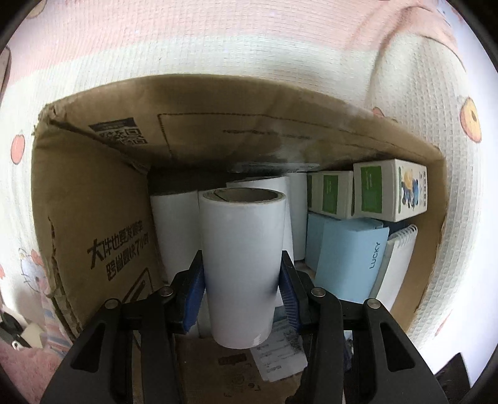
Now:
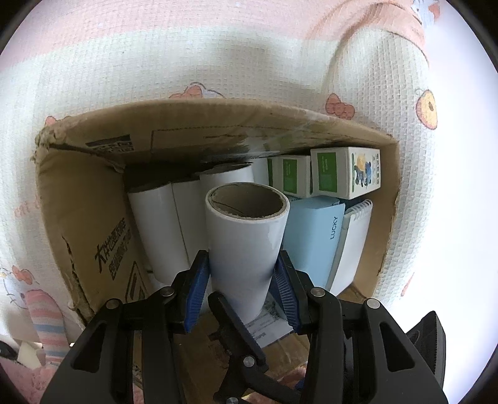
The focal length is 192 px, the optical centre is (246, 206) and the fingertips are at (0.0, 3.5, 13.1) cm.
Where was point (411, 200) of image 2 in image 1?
[458, 225]
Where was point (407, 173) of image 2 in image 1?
[454, 194]
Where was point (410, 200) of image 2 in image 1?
[456, 225]
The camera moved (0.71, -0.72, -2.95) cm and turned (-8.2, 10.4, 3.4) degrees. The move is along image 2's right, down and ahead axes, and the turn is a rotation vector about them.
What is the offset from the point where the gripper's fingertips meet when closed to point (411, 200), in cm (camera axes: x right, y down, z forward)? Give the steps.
Match in image 1: (458, 225)
Lens distortion: too large to triangulate
Estimated depth ≈ 19.1 cm
Right of the camera ≈ 22.7 cm
Down from the camera ≈ -0.9 cm
From the fingertips = (right, down, depth) − fingertips = (22.7, -0.9, 19.1) − (0.0, 3.5, 13.1) = (22.7, -4.4, 6.0) cm
Between the fingers? no
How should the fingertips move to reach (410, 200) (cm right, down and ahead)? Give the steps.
Match in image 1: (456, 225)
Lens distortion: too large to triangulate
Estimated depth ≈ 19.3 cm
Right of the camera ≈ 22.7 cm
Down from the camera ≈ -0.9 cm
From the fingertips = (right, down, depth) − fingertips = (22.7, -0.9, 19.3) − (0.0, 3.5, 13.1) = (22.7, -4.4, 6.2) cm
Between the fingers? no
